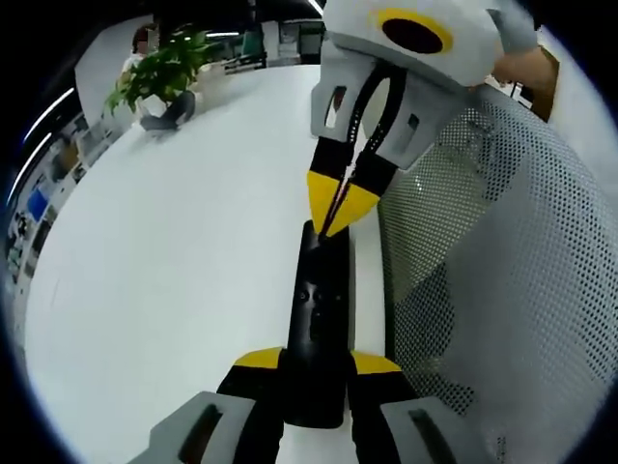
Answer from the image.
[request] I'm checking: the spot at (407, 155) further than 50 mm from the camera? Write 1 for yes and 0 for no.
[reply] 1
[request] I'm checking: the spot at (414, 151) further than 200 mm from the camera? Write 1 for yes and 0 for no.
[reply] 0
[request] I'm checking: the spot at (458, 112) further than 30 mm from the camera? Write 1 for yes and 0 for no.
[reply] 1
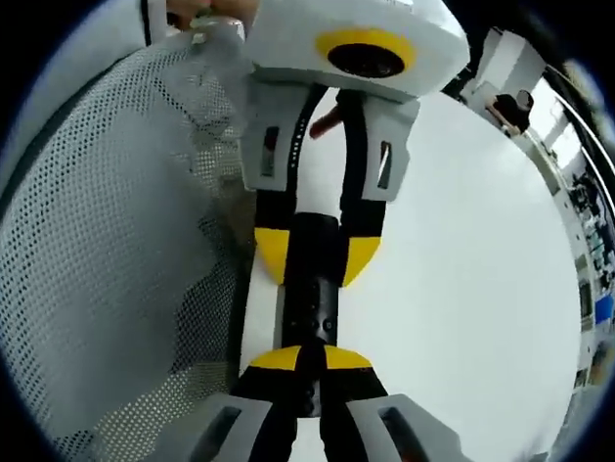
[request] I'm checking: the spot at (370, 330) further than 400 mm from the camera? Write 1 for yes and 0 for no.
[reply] 0
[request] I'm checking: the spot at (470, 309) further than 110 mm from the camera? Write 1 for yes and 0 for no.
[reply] 1
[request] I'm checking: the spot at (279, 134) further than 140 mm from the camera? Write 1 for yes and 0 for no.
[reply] 0
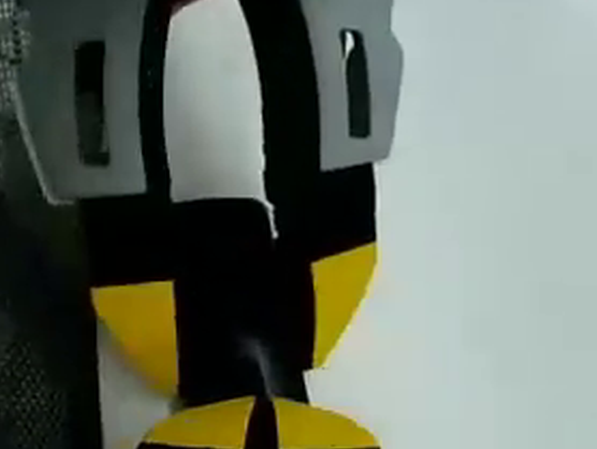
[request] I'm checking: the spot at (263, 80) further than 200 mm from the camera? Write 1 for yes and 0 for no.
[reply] 0
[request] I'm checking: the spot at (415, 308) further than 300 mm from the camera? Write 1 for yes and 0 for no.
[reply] 0
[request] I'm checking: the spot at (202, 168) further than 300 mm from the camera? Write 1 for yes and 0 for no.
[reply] 0
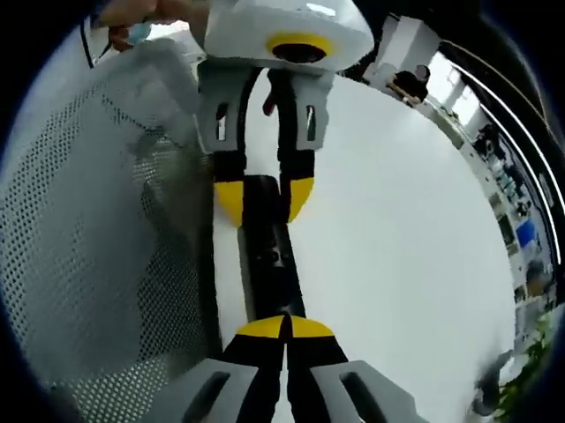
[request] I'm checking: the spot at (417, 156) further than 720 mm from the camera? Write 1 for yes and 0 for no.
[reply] 0
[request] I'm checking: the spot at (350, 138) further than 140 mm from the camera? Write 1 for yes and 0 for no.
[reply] 1
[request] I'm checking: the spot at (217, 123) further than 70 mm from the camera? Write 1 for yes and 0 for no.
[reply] 1
